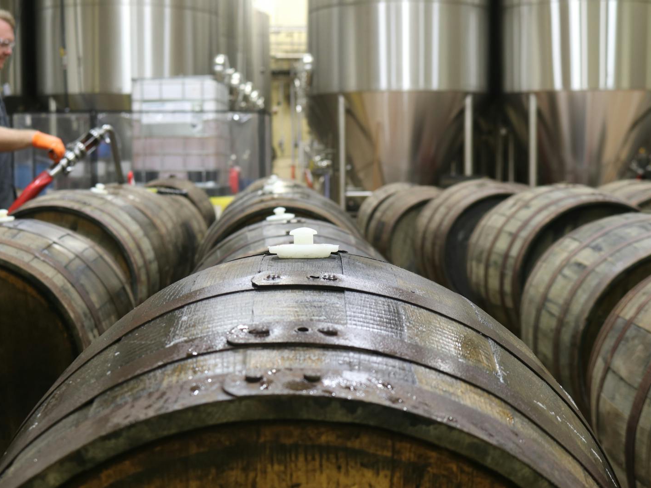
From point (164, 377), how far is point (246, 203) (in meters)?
3.44

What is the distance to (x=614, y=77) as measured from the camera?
45.9 ft

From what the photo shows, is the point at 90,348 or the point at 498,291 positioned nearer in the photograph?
the point at 90,348

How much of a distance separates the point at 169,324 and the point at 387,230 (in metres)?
7.16

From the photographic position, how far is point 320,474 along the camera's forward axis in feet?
4.24

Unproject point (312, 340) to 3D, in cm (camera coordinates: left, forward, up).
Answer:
(2, 142, -16)

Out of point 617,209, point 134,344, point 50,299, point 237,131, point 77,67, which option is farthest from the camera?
point 77,67

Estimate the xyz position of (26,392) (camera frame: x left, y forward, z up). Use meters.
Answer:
(1.11, 3.14, -0.55)

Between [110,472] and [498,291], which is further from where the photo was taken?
[498,291]

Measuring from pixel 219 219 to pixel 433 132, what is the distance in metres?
9.71

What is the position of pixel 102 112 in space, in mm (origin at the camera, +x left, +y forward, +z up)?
(3443, 13055, 2029)

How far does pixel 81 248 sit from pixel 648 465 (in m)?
2.30

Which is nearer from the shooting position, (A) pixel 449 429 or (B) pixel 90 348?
(A) pixel 449 429

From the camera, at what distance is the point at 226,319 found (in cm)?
155

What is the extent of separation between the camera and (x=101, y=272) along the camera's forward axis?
11.6ft

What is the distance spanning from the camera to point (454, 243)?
7222 millimetres

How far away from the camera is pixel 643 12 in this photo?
14.2 meters

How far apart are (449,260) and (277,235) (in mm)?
4253

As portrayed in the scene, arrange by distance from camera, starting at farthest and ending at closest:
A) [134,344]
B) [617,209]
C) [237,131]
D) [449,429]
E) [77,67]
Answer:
[77,67] → [237,131] → [617,209] → [134,344] → [449,429]

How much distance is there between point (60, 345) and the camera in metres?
3.06

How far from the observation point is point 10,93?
16.8m

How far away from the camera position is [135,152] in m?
12.5

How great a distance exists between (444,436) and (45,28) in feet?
55.8
